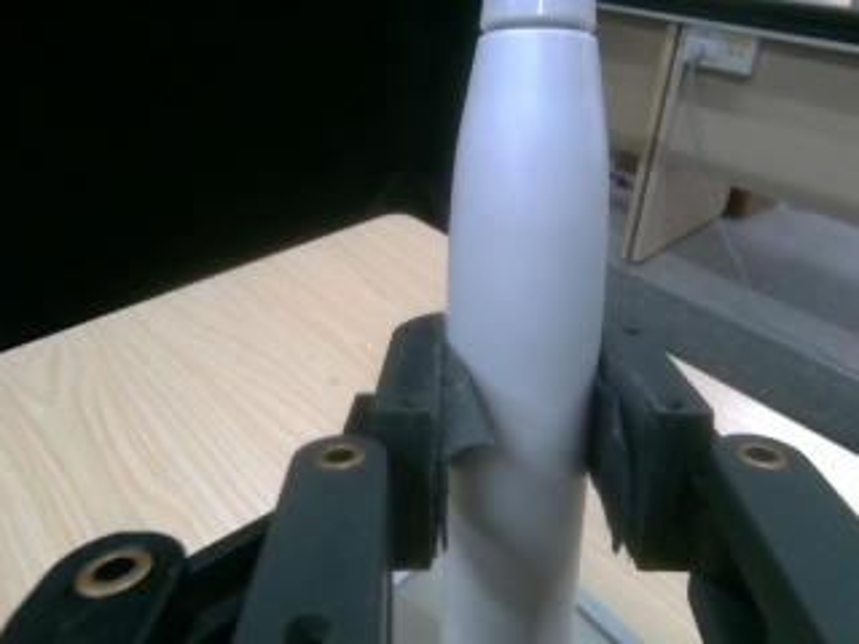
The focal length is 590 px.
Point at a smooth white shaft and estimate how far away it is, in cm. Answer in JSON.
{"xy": [530, 167], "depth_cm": 8.3}
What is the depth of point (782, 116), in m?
1.210
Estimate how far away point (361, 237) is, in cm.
55.6
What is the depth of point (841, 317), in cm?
136.9
